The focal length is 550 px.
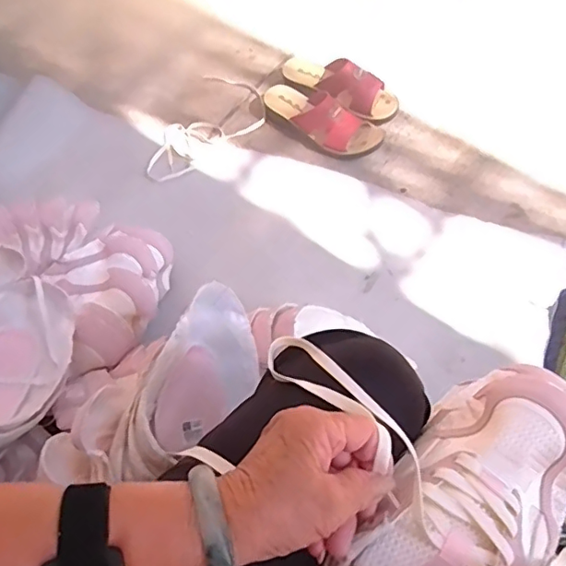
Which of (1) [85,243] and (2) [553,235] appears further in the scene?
(2) [553,235]

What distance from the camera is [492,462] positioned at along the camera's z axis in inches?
13.07

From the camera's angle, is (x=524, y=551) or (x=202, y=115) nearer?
(x=524, y=551)

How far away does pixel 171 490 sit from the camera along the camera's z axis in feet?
0.872

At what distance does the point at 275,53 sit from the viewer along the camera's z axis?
1079 mm

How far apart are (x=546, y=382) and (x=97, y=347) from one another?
20.53 inches

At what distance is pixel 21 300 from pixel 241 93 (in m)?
0.577

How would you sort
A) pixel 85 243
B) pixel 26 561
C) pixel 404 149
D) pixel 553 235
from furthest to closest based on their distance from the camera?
pixel 404 149 → pixel 553 235 → pixel 85 243 → pixel 26 561

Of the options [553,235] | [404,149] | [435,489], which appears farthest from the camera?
[404,149]

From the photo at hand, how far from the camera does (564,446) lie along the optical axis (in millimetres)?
339

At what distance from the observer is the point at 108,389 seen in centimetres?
58.0

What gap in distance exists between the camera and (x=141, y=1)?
3.651ft

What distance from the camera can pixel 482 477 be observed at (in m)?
0.329

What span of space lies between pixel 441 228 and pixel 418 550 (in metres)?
0.641

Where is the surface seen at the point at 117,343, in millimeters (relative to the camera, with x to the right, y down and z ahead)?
(-211, 77, 696)

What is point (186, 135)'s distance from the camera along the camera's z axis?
3.229ft

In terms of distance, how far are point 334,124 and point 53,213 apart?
1.533 feet

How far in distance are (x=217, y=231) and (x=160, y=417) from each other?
38.2 cm

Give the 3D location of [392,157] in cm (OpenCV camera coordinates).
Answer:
(19.0, -21.9, 94.7)

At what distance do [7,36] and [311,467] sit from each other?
1172 mm

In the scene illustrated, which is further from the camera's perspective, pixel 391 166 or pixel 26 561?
pixel 391 166

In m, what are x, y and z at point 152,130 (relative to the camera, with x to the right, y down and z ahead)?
(-0.237, -0.277, 0.990)

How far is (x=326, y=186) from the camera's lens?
0.911m
